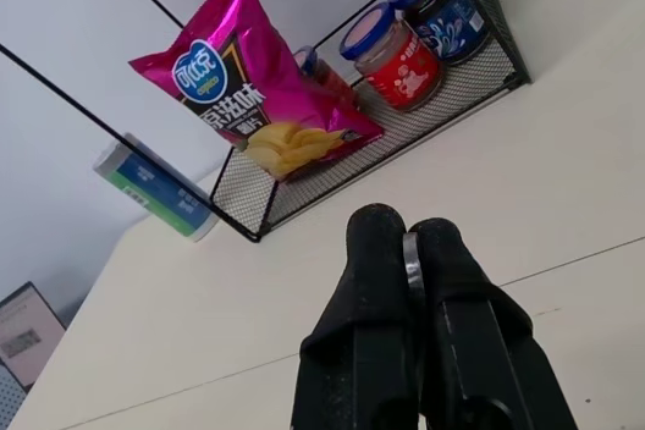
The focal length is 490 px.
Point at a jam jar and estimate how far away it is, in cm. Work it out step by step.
Location: (381, 45)
Opposite edges: (357, 21), (429, 96)
Apparent span = sqrt((429 - 357)^2 + (96 - 21)^2) = 104 px
Real span ≈ 8.8 cm
Distance from the camera = focal length * real span / apparent span = 490 * 8.8 / 104 = 41.5 cm
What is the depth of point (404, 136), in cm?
41.0
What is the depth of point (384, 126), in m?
0.45
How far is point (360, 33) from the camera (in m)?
0.40
